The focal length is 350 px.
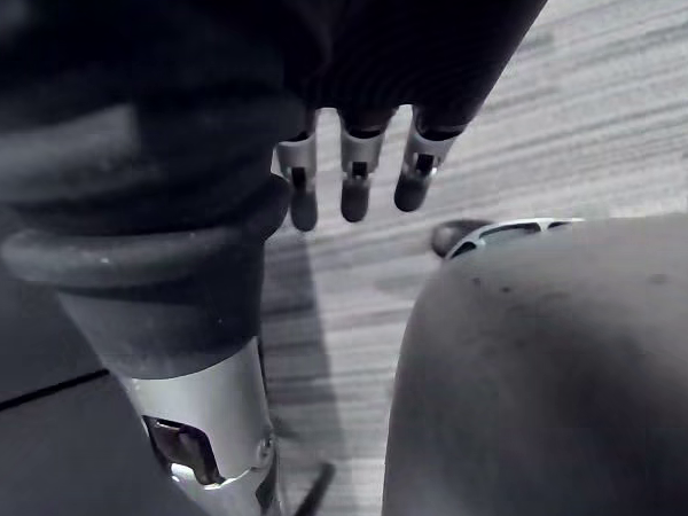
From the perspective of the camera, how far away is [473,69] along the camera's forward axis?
0.082 metres

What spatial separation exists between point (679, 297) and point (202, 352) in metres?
0.108

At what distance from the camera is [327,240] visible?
66.1 cm

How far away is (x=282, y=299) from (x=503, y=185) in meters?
0.448

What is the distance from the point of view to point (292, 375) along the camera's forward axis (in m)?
0.691

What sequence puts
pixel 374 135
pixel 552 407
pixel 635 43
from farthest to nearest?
pixel 635 43 → pixel 374 135 → pixel 552 407

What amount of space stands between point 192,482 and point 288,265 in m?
0.618

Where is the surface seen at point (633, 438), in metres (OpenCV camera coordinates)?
(0.053, 0.033, 0.062)

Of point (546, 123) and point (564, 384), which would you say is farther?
point (546, 123)

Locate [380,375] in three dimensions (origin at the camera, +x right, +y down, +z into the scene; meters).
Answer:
(0.068, 0.219, 0.636)

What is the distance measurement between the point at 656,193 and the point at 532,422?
1.949ft

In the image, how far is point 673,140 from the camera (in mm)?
485

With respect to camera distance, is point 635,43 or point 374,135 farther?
point 635,43

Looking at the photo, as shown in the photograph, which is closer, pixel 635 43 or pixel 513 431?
pixel 513 431

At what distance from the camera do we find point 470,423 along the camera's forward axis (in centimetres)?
8.2

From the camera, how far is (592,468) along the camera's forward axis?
62mm

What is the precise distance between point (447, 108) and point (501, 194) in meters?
0.513

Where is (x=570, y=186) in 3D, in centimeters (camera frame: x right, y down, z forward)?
(34.0, -10.7, 52.8)

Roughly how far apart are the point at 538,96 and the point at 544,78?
0.026 metres

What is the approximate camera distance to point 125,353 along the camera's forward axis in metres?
0.061

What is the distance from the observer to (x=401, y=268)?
0.617 metres

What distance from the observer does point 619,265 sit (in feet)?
0.330

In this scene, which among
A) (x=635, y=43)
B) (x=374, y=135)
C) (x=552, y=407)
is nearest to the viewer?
(x=552, y=407)
